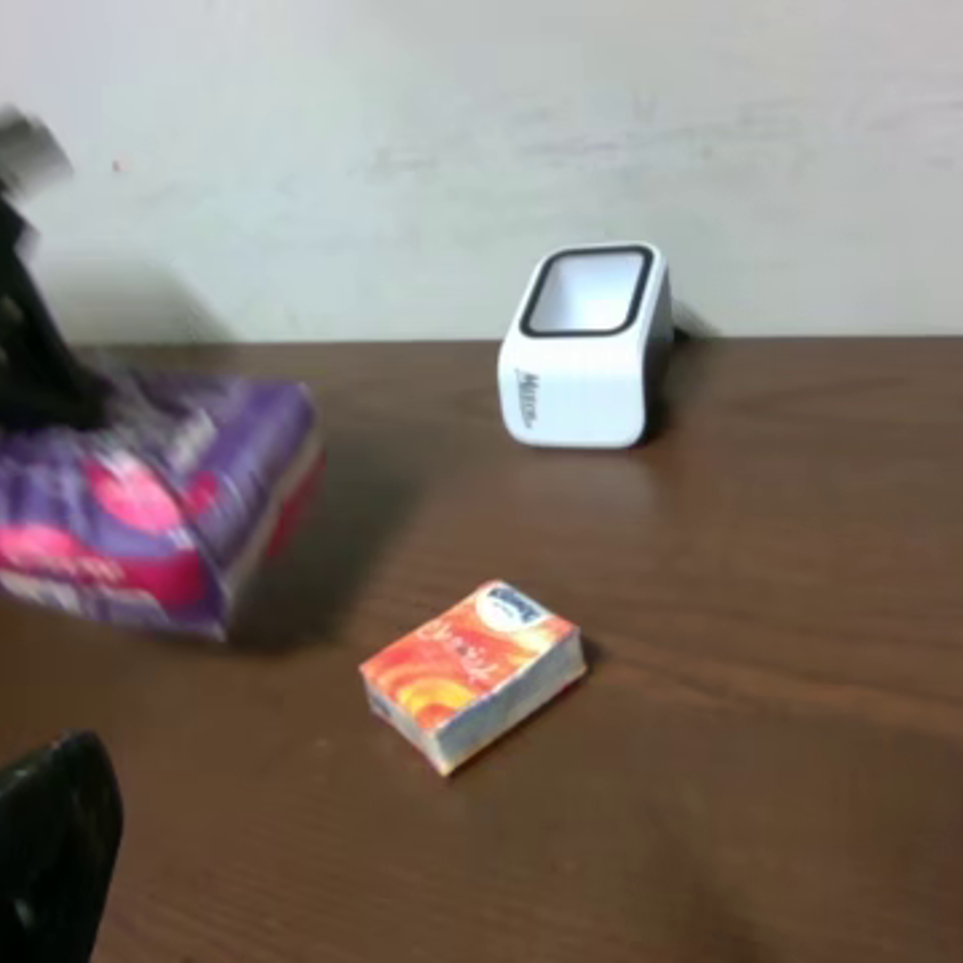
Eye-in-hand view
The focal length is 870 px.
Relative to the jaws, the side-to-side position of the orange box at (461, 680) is 0.028 meters left.
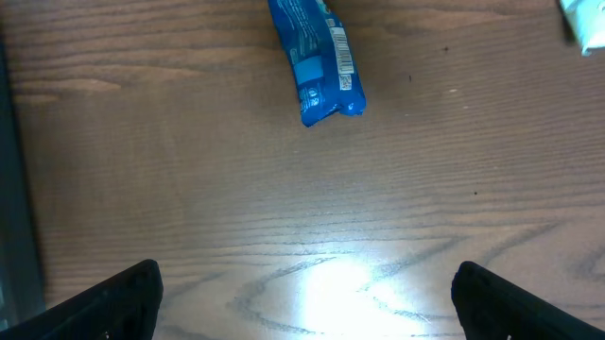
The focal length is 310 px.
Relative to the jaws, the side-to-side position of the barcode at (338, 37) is 0.026 meters right.
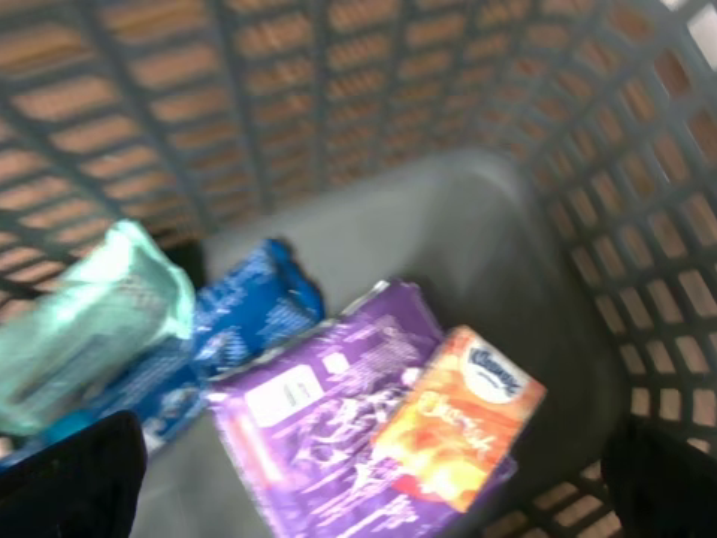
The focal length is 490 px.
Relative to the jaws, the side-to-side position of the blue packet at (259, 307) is 0.065 meters left.
